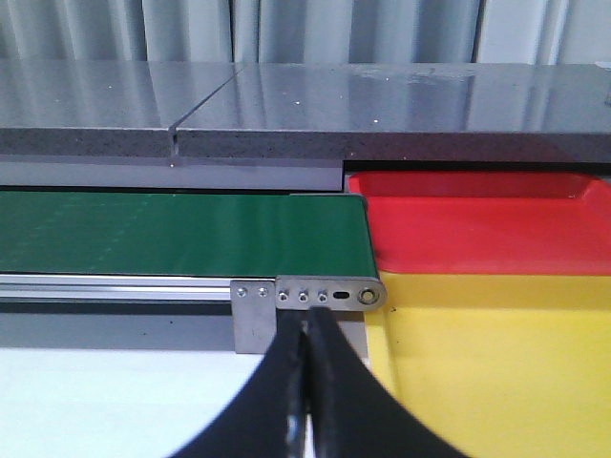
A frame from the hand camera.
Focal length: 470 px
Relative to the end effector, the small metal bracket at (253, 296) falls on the left.
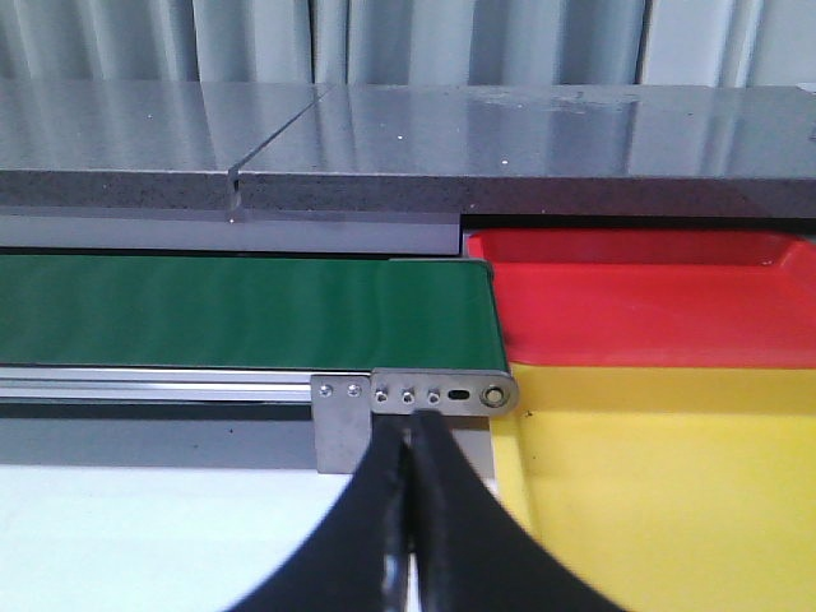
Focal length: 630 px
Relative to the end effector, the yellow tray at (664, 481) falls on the right.
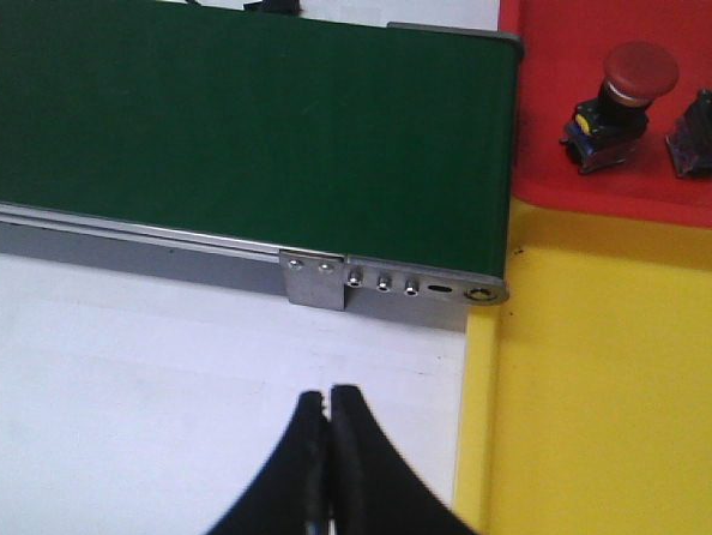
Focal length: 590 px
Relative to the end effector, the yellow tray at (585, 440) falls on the right.
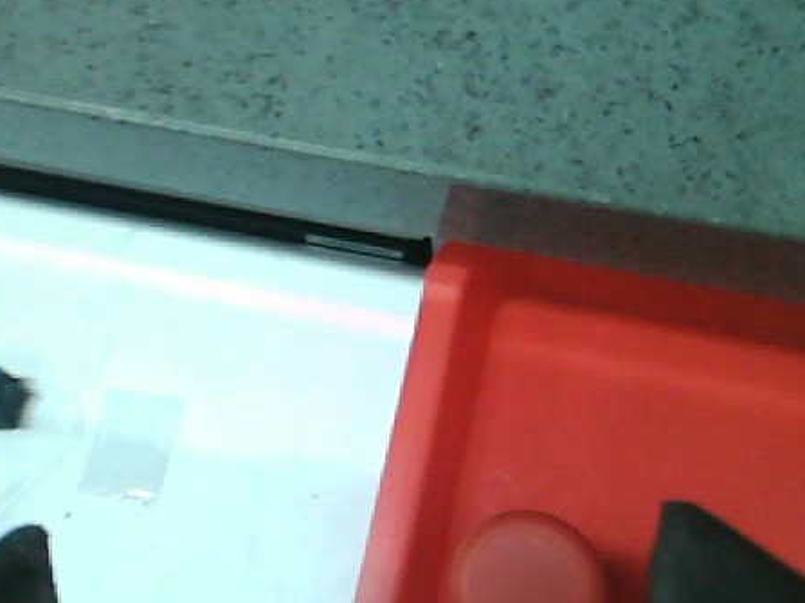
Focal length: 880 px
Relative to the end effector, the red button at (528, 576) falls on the right.
